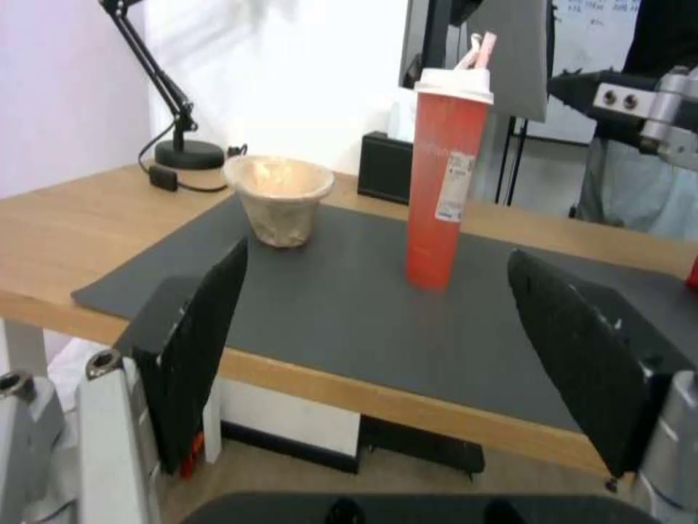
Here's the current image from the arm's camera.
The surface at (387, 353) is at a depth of 0.321 m.
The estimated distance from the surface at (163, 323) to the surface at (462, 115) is 0.351 m.
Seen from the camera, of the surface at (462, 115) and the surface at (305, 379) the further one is the surface at (462, 115).
